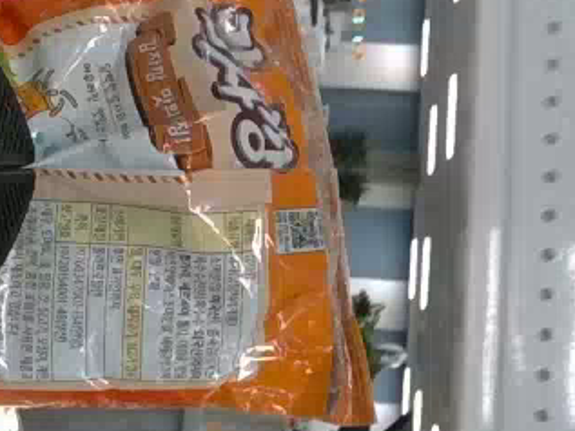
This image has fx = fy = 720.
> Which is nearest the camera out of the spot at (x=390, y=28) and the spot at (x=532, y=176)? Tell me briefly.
The spot at (x=532, y=176) sits closer.
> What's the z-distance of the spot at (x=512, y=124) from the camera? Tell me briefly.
Roughly 29.4 cm from the viewpoint.
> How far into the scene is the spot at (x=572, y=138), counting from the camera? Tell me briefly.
29.3 cm from the camera.
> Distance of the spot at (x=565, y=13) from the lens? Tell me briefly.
It's about 29.6 cm away.
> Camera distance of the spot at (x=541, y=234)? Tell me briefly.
I'd say 29.1 cm.
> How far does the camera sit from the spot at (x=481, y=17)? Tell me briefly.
The spot at (x=481, y=17) sits about 29.7 cm away.
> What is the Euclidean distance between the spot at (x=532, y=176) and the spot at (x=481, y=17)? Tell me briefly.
Around 7.0 cm, point to point.
